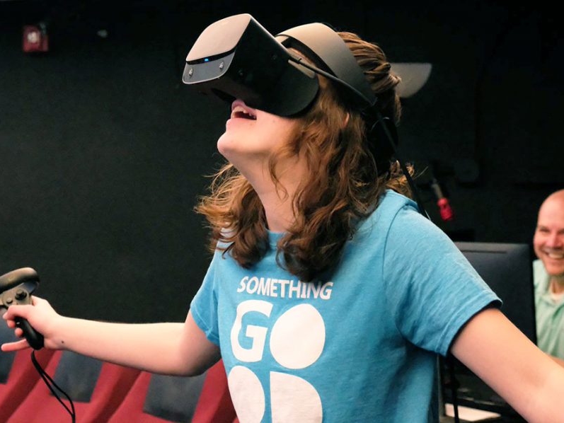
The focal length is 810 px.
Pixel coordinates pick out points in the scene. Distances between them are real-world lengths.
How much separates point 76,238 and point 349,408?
407 centimetres

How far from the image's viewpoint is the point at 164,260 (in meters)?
4.63

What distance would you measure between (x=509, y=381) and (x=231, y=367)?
36 centimetres

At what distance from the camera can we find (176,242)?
460 cm

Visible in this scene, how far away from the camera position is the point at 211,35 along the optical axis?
40.5 inches

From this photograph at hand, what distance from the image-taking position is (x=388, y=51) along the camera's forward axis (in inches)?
159

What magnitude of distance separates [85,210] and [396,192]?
387 centimetres

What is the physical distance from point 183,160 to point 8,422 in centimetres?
199

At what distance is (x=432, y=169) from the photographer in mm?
3413

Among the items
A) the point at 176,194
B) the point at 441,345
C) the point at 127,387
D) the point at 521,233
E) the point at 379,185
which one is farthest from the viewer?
the point at 176,194

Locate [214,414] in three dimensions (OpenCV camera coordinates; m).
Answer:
(-0.19, 0.56, 2.25)

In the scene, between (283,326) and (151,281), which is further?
(151,281)

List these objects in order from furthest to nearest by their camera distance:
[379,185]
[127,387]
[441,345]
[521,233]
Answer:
[521,233] → [127,387] → [379,185] → [441,345]

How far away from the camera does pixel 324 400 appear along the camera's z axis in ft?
3.12

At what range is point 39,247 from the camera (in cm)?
487

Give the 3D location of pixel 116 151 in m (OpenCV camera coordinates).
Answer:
(-0.95, -0.34, 4.68)

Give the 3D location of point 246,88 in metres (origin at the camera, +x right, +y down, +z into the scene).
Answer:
(-0.04, -0.15, 1.00)

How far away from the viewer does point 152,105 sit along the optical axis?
15.0ft

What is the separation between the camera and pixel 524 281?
200cm

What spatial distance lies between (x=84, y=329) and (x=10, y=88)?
3.87m

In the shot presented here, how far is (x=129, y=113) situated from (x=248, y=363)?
3795 mm

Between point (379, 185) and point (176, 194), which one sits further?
point (176, 194)

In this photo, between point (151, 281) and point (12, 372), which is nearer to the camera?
point (12, 372)
